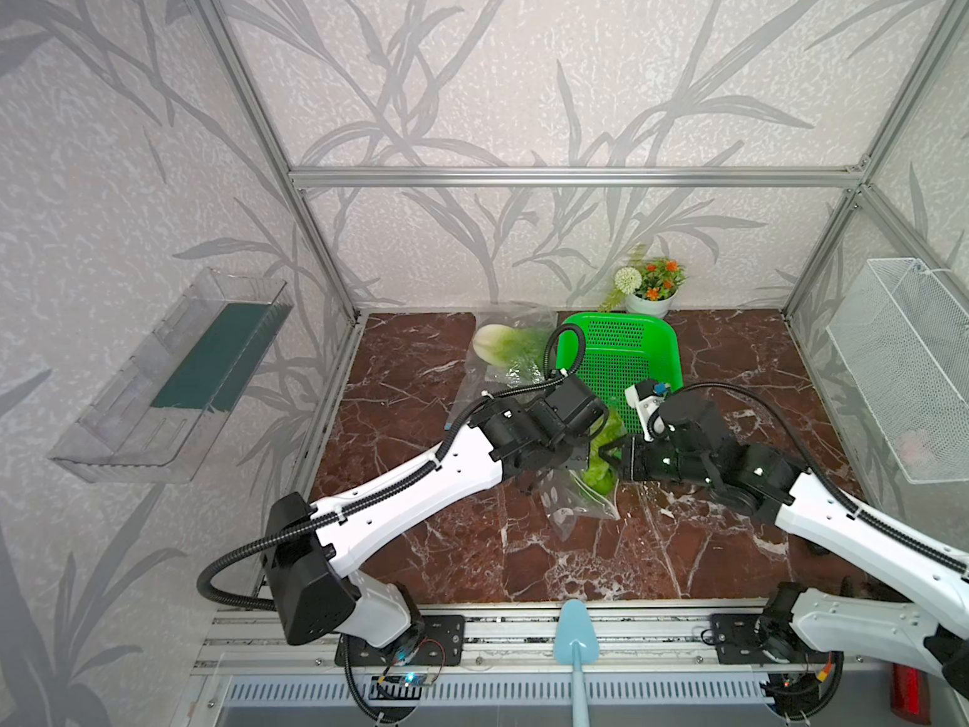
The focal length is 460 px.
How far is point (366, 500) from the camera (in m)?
0.436
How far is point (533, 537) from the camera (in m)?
0.861
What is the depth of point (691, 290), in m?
1.230
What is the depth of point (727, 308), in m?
1.250
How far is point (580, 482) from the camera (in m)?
0.726
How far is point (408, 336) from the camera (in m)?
1.193
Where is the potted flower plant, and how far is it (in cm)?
(649, 289), 110.1 cm
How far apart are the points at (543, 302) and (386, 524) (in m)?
0.878
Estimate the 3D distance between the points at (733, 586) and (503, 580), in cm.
40.4
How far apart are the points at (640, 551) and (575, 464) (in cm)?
30.4
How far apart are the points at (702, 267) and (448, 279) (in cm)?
65.4
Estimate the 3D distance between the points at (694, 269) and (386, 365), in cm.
80.7
